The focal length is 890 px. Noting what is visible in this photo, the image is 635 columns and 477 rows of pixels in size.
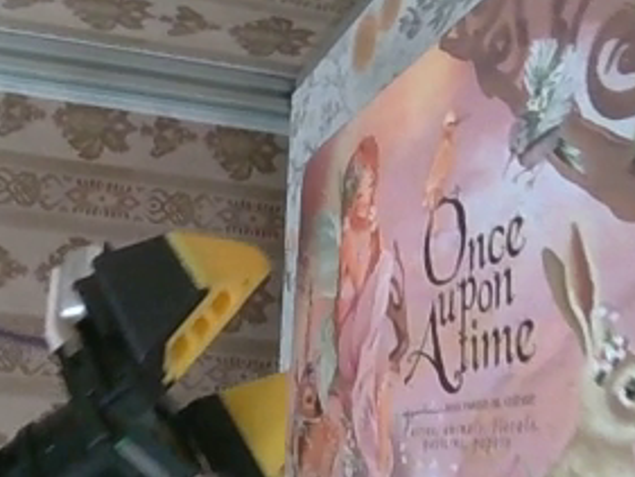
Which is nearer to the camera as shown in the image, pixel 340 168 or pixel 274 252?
pixel 340 168

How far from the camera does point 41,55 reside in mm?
739

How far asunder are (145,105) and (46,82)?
90mm

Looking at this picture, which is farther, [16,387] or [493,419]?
[16,387]

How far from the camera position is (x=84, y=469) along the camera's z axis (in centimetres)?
35.6

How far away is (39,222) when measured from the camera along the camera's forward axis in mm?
731

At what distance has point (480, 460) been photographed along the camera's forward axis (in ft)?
0.794

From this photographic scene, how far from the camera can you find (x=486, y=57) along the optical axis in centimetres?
26.9

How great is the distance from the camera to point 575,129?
0.224 m

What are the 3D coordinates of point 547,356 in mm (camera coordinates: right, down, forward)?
(54, 28, 221)

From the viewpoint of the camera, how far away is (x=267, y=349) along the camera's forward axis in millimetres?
776

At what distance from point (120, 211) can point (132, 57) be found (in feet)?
0.439

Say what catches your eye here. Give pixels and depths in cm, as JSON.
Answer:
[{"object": "tin", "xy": [561, 376], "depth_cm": 21.4}]

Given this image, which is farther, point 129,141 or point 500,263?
point 129,141

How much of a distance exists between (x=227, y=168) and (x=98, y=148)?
11.8 cm

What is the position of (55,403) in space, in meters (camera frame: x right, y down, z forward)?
(-0.216, 0.136, 0.702)

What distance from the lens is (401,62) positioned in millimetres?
544

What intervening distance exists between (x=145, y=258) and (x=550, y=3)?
0.584 ft
